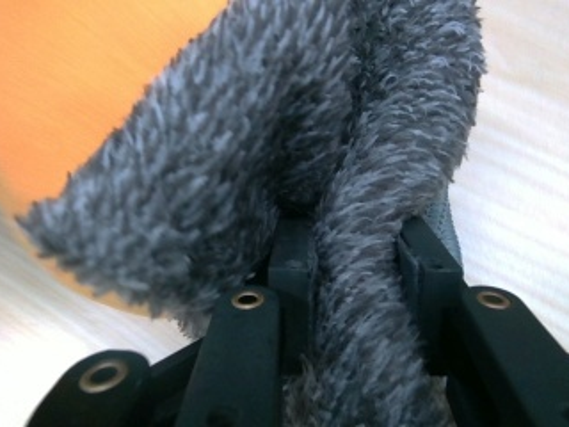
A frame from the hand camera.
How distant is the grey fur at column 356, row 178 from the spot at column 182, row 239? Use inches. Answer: 1.7 in
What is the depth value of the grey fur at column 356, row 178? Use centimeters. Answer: 9.2 cm
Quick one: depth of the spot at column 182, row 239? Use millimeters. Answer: 80 mm
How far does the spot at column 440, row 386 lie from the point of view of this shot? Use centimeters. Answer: 7.4 cm
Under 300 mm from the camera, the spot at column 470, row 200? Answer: yes
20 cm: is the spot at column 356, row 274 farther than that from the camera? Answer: no
